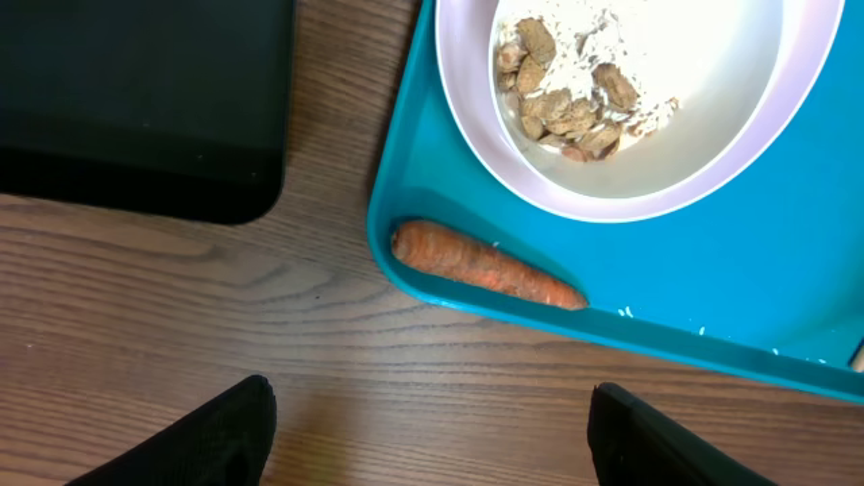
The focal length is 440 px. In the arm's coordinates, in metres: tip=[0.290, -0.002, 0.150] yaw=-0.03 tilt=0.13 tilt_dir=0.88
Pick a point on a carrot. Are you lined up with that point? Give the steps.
Carrot: at (439, 251)
Where the gripper would land: (409, 206)
Gap right in the image ≈ 0.014 m
Gap up in the image ≈ -0.017 m
Image right, in the arm's axes = (cos(yaw), sin(yaw)) = (cos(-0.03), sin(-0.03)) = (1.000, -0.030)
Image up, in the arm's axes = (-sin(yaw), cos(yaw)) = (0.030, 1.000)
Move = gap right * image right + gap up * image up = 0.014 * (1.000, -0.030) + (-0.017) * (0.030, 1.000) = (0.013, -0.017) m
Target = tip + move = (0.290, -0.002) + (0.013, -0.017) = (0.303, -0.019) m
Distance to move = sqrt(0.013^2 + (-0.017)^2) = 0.021 m
Lined up (within 0.02 m)? 0.021 >= 0.02, so no
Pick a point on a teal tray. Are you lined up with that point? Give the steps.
Teal tray: at (721, 284)
Where the gripper would land: (409, 206)
Gap right in the image ≈ 0.197 m
Gap up in the image ≈ -0.053 m
Image right, in the arm's axes = (cos(yaw), sin(yaw)) = (cos(-0.03), sin(-0.03)) = (1.000, -0.030)
Image up, in the arm's axes = (-sin(yaw), cos(yaw)) = (0.030, 1.000)
Move = gap right * image right + gap up * image up = 0.197 * (1.000, -0.030) + (-0.053) * (0.030, 1.000) = (0.195, -0.059) m
Target = tip + move = (0.290, -0.002) + (0.195, -0.059) = (0.485, -0.061) m
Distance to move = sqrt(0.195^2 + (-0.059)^2) = 0.204 m
Lined up (within 0.02 m)? 0.204 >= 0.02, so no
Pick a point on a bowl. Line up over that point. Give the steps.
Bowl: at (628, 189)
Where the gripper would land: (409, 206)
Gap right in the image ≈ 0.099 m
Gap up in the image ≈ 0.019 m
Image right, in the arm's axes = (cos(yaw), sin(yaw)) = (cos(-0.03), sin(-0.03)) = (1.000, -0.030)
Image up, in the arm's axes = (-sin(yaw), cos(yaw)) = (0.030, 1.000)
Move = gap right * image right + gap up * image up = 0.099 * (1.000, -0.030) + 0.019 * (0.030, 1.000) = (0.100, 0.016) m
Target = tip + move = (0.290, -0.002) + (0.100, 0.016) = (0.390, 0.014) m
Distance to move = sqrt(0.100^2 + 0.016^2) = 0.101 m
Already lined up (within 0.02 m)? 0.101 >= 0.02, so no
